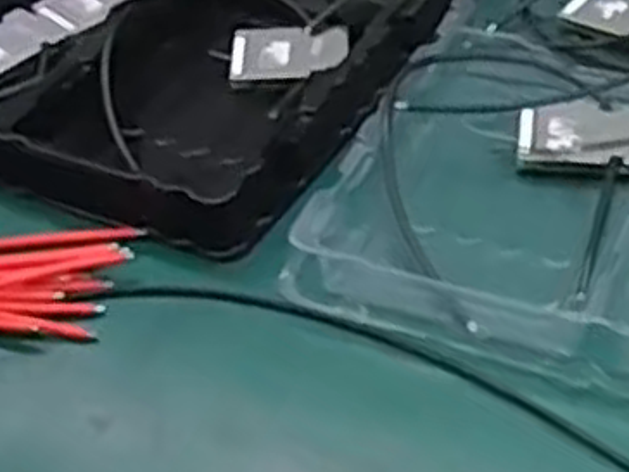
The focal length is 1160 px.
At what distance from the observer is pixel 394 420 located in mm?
558

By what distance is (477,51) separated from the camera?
2.468ft

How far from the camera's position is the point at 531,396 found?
567 mm

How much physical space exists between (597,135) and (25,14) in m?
0.418

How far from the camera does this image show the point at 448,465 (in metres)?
0.537

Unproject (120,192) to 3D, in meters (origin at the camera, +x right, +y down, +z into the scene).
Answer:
(-0.126, -0.028, 0.759)

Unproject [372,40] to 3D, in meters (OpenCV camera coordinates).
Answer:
(0.038, -0.126, 0.754)

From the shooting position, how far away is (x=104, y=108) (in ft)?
2.406

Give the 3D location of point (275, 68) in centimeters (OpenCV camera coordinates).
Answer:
(-2.5, -11.0, 77.4)

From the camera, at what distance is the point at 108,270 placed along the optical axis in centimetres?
64.6

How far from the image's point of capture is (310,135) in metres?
0.700

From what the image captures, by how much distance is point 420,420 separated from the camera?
55.8 centimetres

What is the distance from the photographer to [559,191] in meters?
0.675
